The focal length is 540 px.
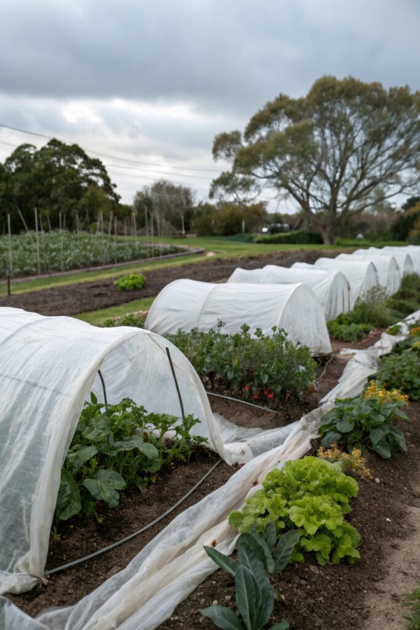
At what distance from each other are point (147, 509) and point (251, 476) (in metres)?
1.00

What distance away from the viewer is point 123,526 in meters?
4.05

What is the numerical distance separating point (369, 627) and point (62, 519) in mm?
2104

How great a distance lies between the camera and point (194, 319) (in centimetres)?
988

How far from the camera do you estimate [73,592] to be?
3.35 m

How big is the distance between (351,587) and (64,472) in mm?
2137

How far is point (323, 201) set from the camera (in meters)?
38.2

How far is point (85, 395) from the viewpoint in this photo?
372 centimetres

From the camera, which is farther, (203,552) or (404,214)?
(404,214)

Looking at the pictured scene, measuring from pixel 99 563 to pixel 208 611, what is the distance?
114cm

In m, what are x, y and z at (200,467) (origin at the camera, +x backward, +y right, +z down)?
(-5.11, -0.09, 1.45)

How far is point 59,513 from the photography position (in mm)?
3807

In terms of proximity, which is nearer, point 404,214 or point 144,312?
point 144,312

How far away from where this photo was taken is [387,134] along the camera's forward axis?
3575 cm

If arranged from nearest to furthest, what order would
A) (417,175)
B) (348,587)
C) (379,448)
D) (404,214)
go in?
(348,587) → (379,448) → (417,175) → (404,214)

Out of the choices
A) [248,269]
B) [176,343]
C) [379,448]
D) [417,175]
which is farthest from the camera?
[417,175]

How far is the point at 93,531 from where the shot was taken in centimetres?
395

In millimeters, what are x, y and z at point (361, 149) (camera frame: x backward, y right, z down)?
(-36156, 10190, -11122)

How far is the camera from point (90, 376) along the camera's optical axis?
3727 millimetres

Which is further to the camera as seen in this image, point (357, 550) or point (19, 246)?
point (19, 246)

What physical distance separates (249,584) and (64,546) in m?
1.52

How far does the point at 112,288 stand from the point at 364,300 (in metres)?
7.47

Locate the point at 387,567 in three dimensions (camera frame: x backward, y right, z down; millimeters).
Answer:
(-3762, 1245, 1769)
